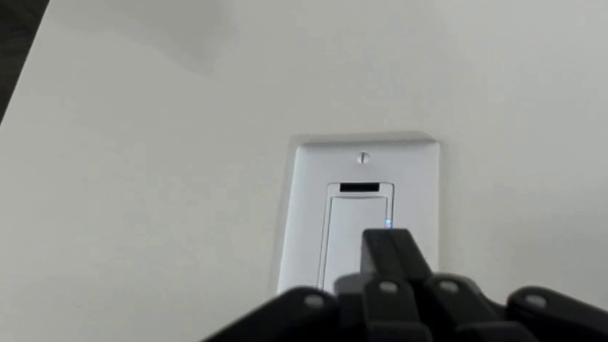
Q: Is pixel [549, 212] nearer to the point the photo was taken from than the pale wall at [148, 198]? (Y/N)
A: Y
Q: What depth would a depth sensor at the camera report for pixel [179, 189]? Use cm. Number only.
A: 29.8
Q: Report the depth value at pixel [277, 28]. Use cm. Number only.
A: 34.1
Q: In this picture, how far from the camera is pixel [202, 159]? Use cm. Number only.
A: 30.5
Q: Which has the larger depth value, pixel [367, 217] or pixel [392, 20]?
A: pixel [392, 20]
